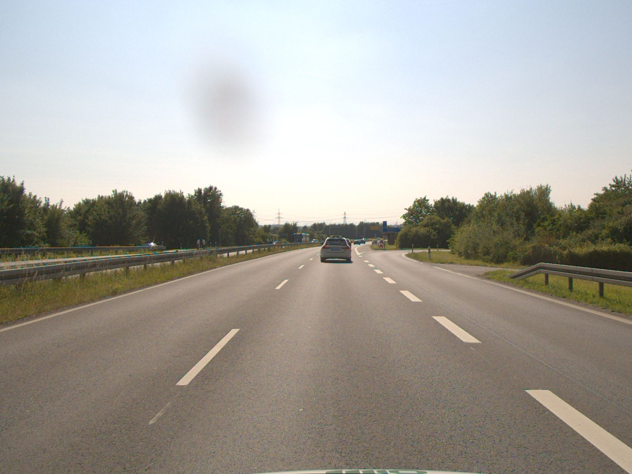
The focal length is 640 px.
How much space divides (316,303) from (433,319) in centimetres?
330

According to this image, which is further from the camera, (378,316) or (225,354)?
(378,316)

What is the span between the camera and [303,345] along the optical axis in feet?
29.6

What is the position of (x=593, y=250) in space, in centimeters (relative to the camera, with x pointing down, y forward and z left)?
(86, 4128, -1829)

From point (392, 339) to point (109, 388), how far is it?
454cm

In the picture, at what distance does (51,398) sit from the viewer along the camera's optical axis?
19.8ft

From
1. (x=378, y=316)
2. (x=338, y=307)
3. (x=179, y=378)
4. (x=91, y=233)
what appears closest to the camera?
(x=179, y=378)

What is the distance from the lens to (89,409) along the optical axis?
5767 mm

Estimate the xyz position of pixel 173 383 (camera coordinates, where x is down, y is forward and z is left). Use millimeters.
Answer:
(1451, 6691, 1477)

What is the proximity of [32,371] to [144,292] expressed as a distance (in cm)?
1007

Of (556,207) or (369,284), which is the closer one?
(369,284)

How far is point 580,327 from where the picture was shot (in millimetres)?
11040

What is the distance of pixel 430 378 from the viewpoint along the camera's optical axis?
693 centimetres

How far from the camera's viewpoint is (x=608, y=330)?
10.6 m

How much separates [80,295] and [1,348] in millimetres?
6758

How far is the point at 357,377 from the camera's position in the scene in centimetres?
704

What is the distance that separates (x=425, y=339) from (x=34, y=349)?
216 inches

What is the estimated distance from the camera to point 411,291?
18136 mm

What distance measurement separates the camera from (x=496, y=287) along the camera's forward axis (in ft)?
64.7

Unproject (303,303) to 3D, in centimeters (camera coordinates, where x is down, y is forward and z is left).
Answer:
(144, 1458, 29)

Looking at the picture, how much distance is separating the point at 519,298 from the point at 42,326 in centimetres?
1137

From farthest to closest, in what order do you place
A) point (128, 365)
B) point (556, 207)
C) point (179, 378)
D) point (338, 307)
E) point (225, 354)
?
point (556, 207) > point (338, 307) > point (225, 354) > point (128, 365) > point (179, 378)

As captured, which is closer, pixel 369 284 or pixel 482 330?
pixel 482 330
